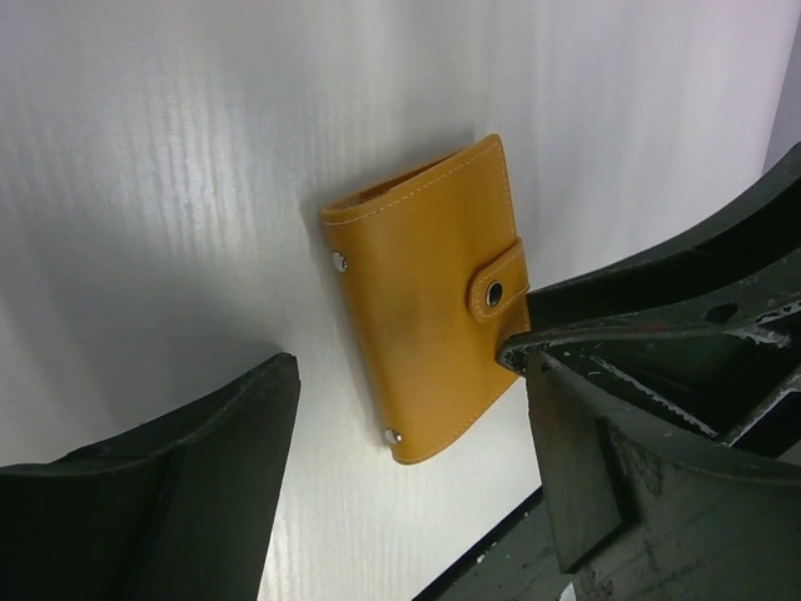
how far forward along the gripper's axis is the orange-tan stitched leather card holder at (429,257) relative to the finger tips 1.3 inches.
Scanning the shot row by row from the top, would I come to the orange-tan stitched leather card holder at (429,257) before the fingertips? Yes.
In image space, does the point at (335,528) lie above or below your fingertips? Below.
